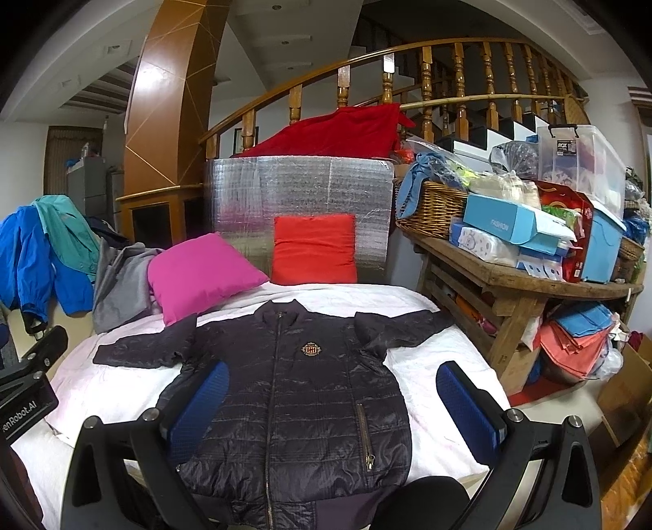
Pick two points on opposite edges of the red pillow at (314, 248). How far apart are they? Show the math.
Real size ≈ 39.8 cm
Endpoints: (273, 250), (354, 248)
Apparent size = √((354 − 273)² + (250 − 248)²) = 81 px
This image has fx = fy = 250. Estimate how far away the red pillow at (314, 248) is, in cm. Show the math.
Distance from the camera = focal length × real size ÷ apparent size = 250 × 39.8 ÷ 81 = 122.8 cm
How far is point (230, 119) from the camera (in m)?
1.075
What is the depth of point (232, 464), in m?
0.316
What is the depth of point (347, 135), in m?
1.122
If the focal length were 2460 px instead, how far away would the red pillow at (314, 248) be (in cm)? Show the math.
Distance from the camera = focal length × real size ÷ apparent size = 2460 × 39.8 ÷ 81 = 1208.7 cm
